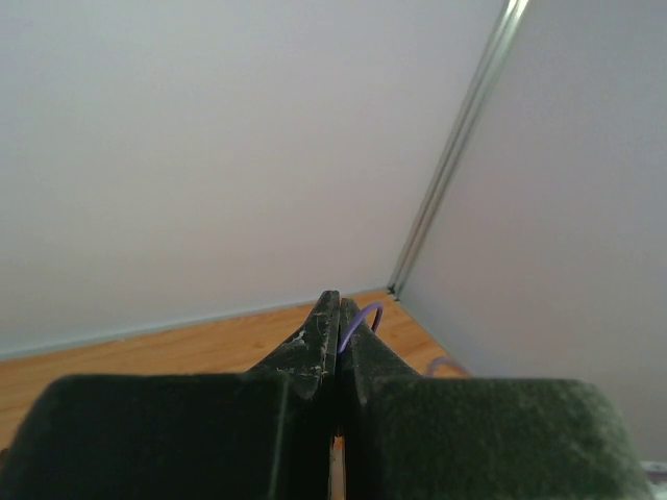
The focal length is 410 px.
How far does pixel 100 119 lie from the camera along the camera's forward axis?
53.2cm

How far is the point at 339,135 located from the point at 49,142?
1.479ft

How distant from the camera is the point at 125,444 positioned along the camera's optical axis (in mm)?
30

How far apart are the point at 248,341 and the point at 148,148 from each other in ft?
1.290

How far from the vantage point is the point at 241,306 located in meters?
0.857

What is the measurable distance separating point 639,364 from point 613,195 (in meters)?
0.293

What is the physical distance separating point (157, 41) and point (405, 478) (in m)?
0.617

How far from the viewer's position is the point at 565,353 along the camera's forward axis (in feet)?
2.570

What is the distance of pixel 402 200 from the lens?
0.964 metres

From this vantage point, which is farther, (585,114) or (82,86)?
(585,114)

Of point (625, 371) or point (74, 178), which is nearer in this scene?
point (74, 178)

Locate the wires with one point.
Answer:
[361, 315]

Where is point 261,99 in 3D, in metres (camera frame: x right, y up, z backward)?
(-0.124, 0.242, -0.636)

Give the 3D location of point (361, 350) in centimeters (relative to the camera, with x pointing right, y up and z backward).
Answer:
(0.5, -2.2, -9.3)

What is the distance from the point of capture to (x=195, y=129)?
1.991 feet

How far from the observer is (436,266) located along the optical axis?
102.3 centimetres

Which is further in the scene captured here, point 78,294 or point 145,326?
point 145,326

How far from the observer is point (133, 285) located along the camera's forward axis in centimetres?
69.1
